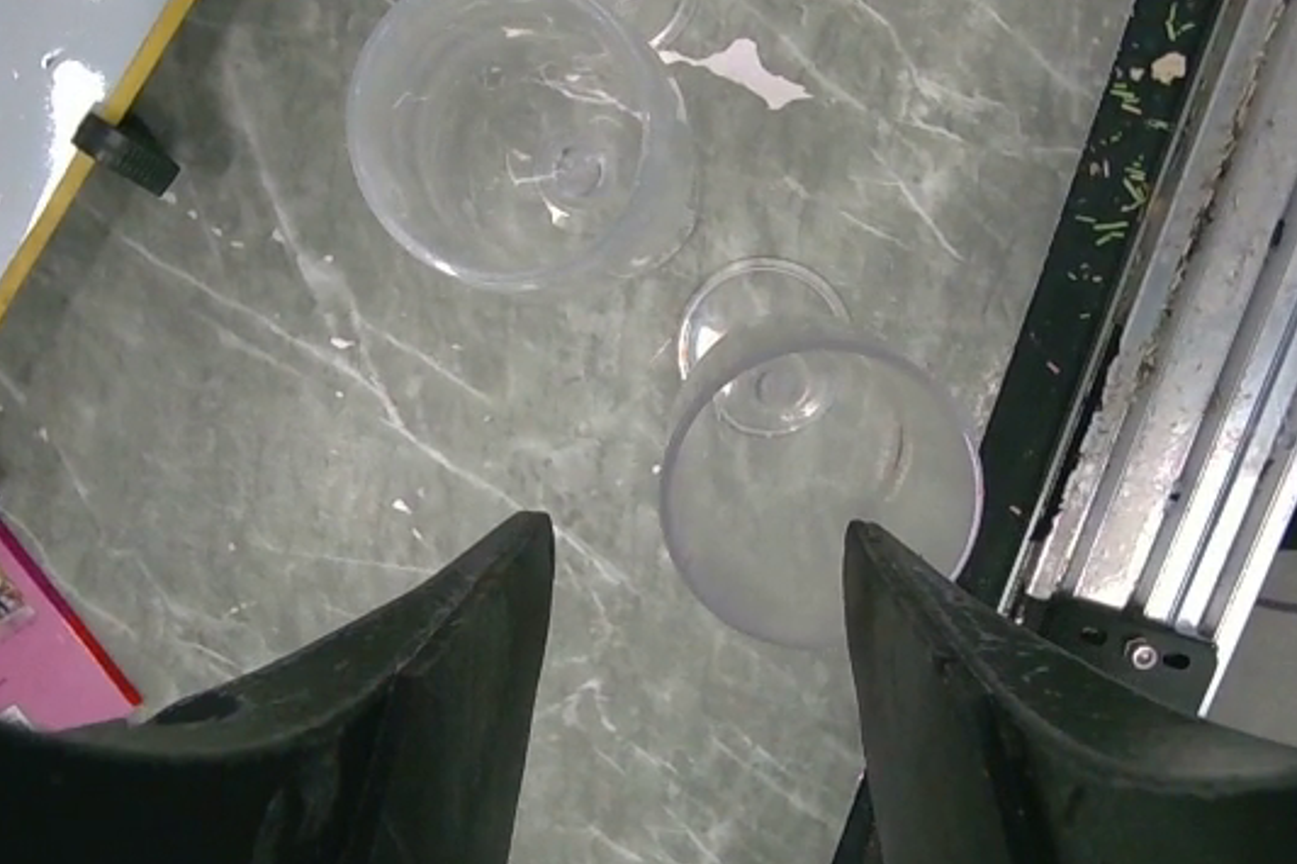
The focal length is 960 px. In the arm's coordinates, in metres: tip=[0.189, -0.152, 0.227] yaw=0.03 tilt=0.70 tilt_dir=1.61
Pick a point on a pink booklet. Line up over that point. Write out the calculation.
Pink booklet: pixel (13, 655)
Spot straight below the gripper: (724, 371)
Error right in the image ≈ -0.289 m
Error up in the image ≈ -0.115 m
Image right, in the arm's axes = (cos(yaw), sin(yaw)) = (cos(0.03), sin(0.03)) = (1.000, 0.030)
Image up, in the arm's axes = (-sin(yaw), cos(yaw)) = (-0.030, 1.000)
Move = error right × image right + error up × image up = -0.289 × (1.000, 0.030) + (-0.115) × (-0.030, 1.000) = (-0.286, -0.124) m
Goal = tip + move = (0.189, -0.152) + (-0.286, -0.124) = (-0.097, -0.276) m
Length of the move = √((-0.286)² + (-0.124)²) = 0.312 m
Lined up already (within 0.02 m)? 0.312 ≥ 0.02, so no
